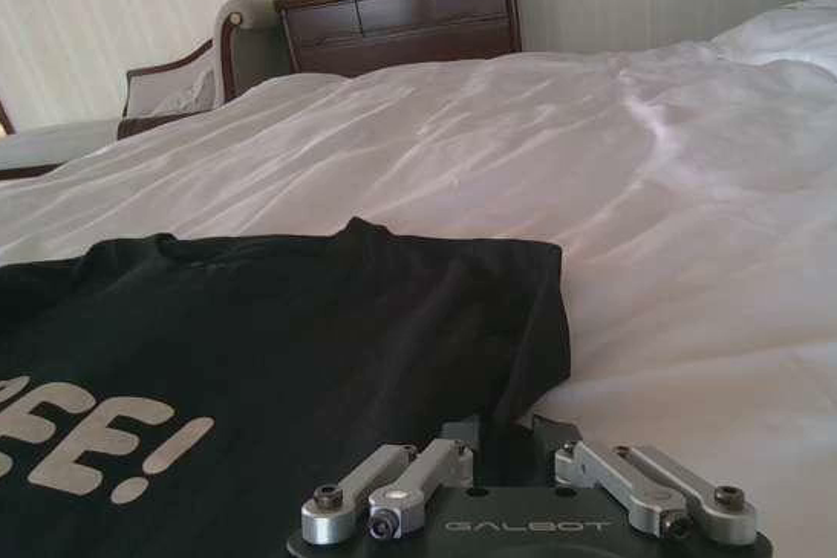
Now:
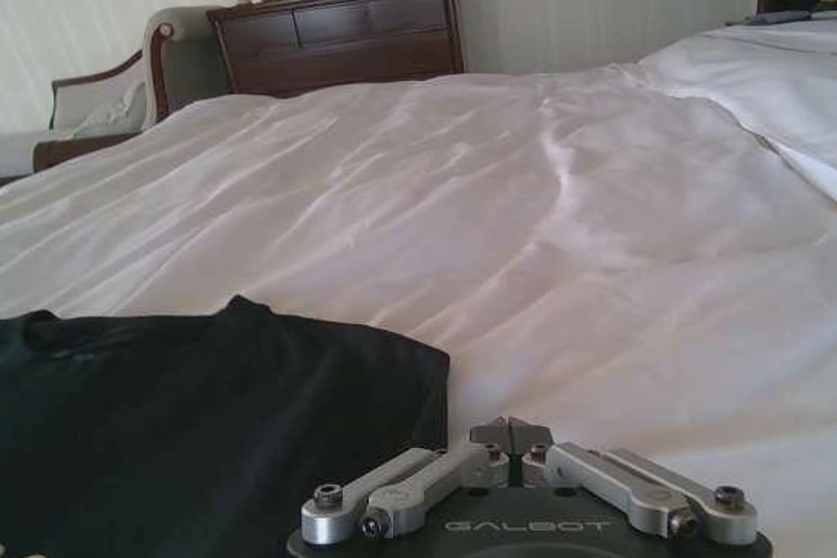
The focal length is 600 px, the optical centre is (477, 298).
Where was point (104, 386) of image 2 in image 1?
[242, 287]
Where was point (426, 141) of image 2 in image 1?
[508, 104]
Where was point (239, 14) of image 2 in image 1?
[304, 3]
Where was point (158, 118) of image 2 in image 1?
[227, 100]
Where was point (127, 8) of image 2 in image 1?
[198, 0]
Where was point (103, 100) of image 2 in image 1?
[174, 87]
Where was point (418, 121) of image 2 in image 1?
[495, 89]
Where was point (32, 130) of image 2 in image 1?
[107, 118]
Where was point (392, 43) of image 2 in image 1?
[452, 31]
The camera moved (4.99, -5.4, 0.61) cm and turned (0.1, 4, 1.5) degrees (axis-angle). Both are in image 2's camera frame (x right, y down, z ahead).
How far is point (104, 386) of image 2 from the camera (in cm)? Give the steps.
In image 1: (242, 287)
Lens distortion: small
Corrected for the turn = (242, 287) rotated by (-0.1, -4, -1.5) degrees = (192, 295)
Parallax in y = 295 - 386 = -91 px
Pixels from centre = 295 - 298 = -3 px
Depth = (focal length * move down - pixels from centre * move ahead) / parallax = (600 * (-5.4) - (-3) * 0.61) / (-91) = (-3240 - (-1.83)) / (-91) = -3238.17 / (-91) = 35.6 cm
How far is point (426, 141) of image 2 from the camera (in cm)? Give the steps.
In image 1: (508, 104)
Lens distortion: small
Corrected for the turn = (508, 104) rotated by (-0.1, -4, -1.5) degrees = (461, 105)
Parallax in y = 105 - 141 = -36 px
Pixels from centre = 105 - 298 = -193 px
Depth = (focal length * move down - pixels from centre * move ahead) / parallax = (600 * (-5.4) - (-193) * 0.61) / (-36) = (-3240 - (-117.73)) / (-36) = -3122.27 / (-36) = 86.7 cm
